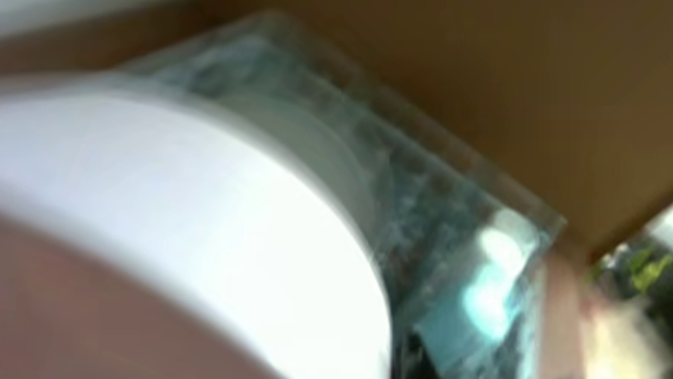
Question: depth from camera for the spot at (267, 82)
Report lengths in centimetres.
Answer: 68.1

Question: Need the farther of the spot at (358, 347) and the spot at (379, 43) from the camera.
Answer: spot at (379, 43)

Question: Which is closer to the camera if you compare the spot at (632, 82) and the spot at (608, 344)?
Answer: spot at (632, 82)

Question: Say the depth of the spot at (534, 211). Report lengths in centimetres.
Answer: 77.7

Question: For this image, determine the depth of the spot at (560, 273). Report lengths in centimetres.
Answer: 72.0

